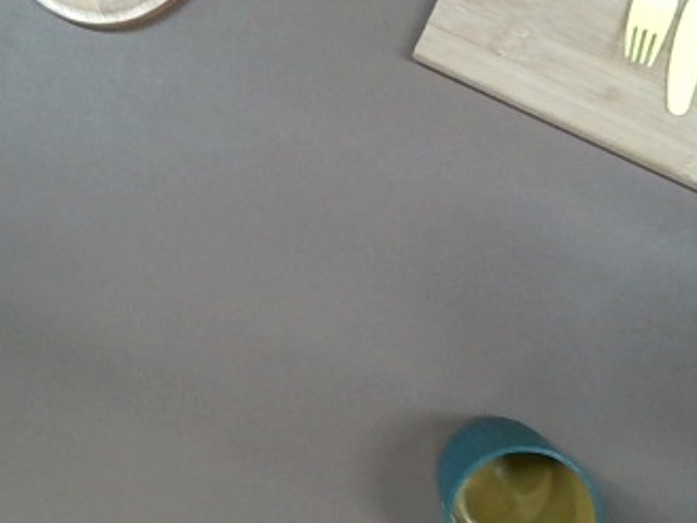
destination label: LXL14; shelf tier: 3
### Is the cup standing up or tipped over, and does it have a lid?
Standing upright, with no lid

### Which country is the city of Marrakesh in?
Morocco

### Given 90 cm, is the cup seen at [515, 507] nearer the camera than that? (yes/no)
Yes.

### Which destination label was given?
The destination label is LXL14.

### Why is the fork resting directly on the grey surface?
It isn't; the fork is lying on a wooden board.

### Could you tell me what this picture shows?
A grey surface seen from above, with a blue-green cup at the bottom, a wooden board holding a pale yellow fork and another utensil at the top right, and the edge of a round wooden item at the top left.

